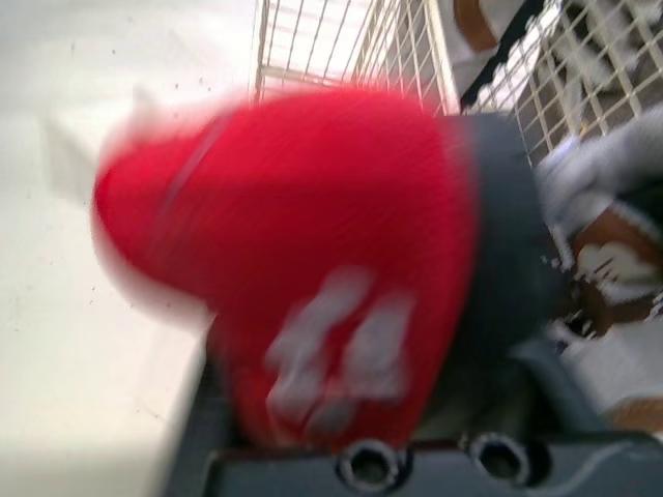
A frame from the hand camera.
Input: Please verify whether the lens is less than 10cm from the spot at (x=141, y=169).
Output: yes
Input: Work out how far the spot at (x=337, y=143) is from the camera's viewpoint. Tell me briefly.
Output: Somewhere near 4.9cm.
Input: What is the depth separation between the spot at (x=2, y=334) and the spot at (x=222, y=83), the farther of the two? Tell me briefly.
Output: 8.7cm more distance.
